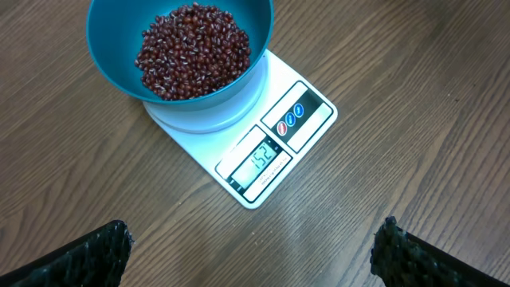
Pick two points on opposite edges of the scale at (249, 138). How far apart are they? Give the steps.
Real span ≈ 15.0 cm
Opposite edges: (196, 160), (287, 65)
Span in the image = sqrt((287 - 196)^2 + (160 - 65)^2) = 132 px
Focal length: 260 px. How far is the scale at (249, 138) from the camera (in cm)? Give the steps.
Depth = focal length * real span / span in the image = 260 * 15.0 / 132 = 29.5 cm
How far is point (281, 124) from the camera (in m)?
0.287
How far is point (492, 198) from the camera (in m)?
0.281
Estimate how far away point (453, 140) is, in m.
0.298
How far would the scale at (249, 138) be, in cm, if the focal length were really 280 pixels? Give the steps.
Depth = focal length * real span / span in the image = 280 * 15.0 / 132 = 31.8 cm
